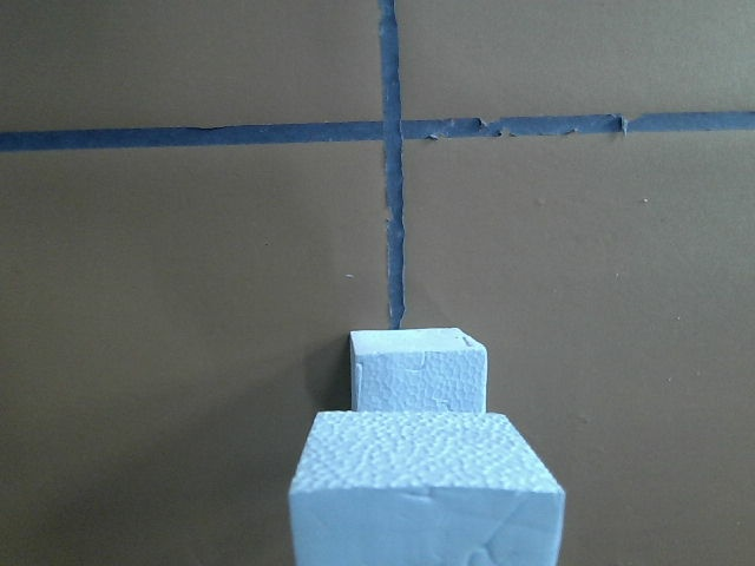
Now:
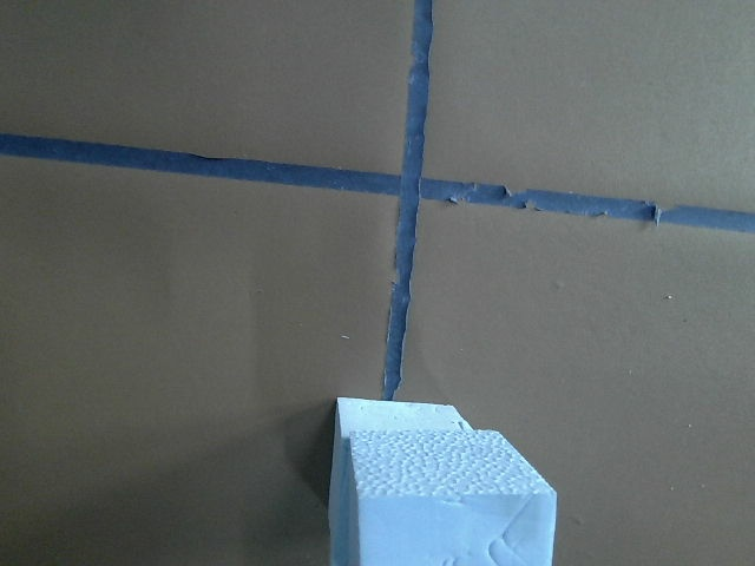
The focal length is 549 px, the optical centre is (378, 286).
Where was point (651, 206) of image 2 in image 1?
[618, 118]
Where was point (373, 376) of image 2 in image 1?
[379, 309]
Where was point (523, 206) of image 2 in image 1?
[498, 134]
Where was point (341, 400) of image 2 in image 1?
[354, 333]
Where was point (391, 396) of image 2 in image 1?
[398, 325]
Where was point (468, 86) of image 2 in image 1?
[433, 29]
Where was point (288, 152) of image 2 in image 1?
[277, 113]
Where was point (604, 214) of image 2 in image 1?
[575, 131]
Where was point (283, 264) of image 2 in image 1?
[286, 216]
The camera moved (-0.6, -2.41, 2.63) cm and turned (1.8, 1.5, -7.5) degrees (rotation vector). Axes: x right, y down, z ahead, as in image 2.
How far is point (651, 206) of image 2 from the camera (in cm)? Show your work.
In image 1: (618, 118)
Lens distortion: small
Without the rotation = (618, 118) rotated by (-1.8, -1.5, 7.5) degrees = (618, 169)
Disparity in y = 169 − 206 = -37 px
Pixels from centre = 169 − 286 = -117 px
Depth = (focal length × move down − pixels from centre × move ahead) / disparity = (549 × (-2.41) − (-117) × 2.63) / (-37) = (-1323.09 − (-307.71)) / (-37) = -1015.38 / (-37) = 27.4 cm
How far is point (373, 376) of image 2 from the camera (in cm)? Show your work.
In image 1: (379, 309)
Lens distortion: small
Without the rotation = (379, 309) rotated by (-1.8, -1.5, 7.5) degrees = (361, 325)
Disparity in y = 325 − 376 = -51 px
Pixels from centre = 325 − 286 = 39 px
Depth = (focal length × move down − pixels from centre × move ahead) / disparity = (549 × (-2.41) − 39 × 2.63) / (-51) = (-1323.09 − 102.57) / (-51) = -1425.66 / (-51) = 28.0 cm
